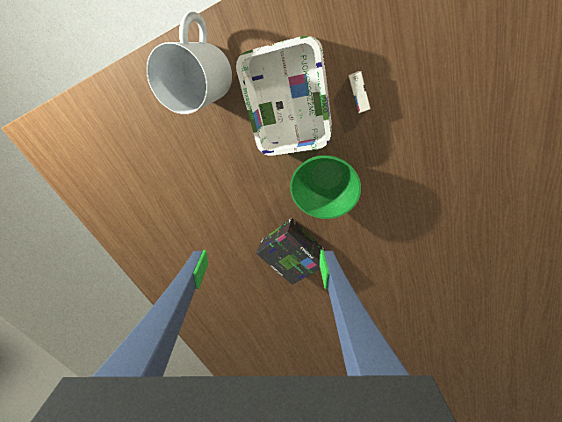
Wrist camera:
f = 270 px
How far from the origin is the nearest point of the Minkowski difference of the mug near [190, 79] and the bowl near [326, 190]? 157 millimetres
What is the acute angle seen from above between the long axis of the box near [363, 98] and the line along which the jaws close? 66°
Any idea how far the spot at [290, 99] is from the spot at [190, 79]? 165 millimetres
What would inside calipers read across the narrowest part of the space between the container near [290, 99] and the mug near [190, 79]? 23 millimetres
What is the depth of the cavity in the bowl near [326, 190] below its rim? 52 millimetres
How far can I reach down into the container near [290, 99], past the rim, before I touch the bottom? 35 millimetres
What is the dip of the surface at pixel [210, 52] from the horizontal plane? 89°
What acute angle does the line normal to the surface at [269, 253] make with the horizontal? 90°
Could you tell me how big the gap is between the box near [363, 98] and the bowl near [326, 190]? 68 millimetres
